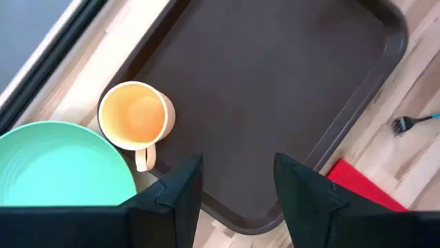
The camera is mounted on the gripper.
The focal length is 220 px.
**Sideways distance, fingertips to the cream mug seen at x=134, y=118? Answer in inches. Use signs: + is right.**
-5.9

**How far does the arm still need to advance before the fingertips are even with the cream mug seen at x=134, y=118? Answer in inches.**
9.5

